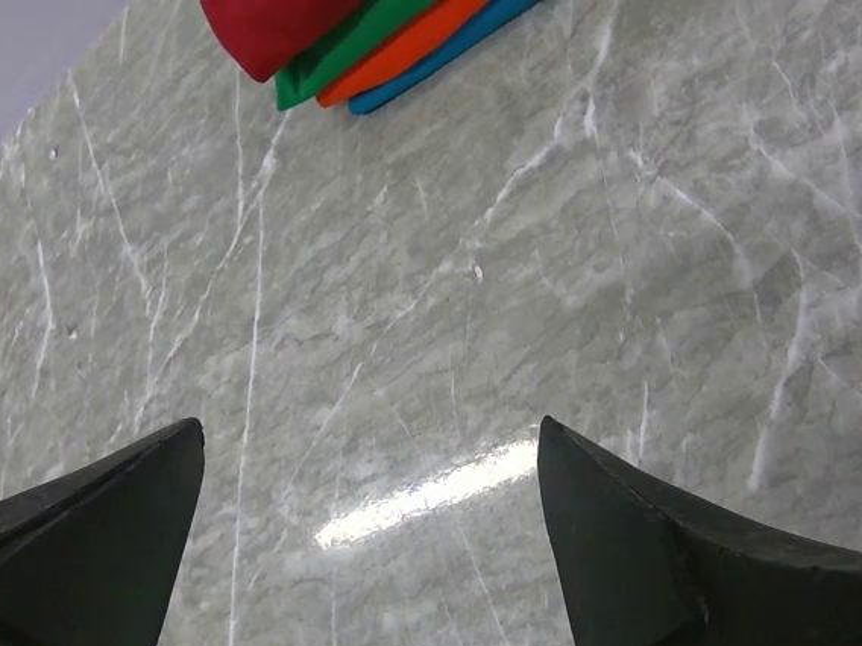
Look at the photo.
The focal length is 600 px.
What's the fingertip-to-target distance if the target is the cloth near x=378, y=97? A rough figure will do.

I estimate 27 cm.

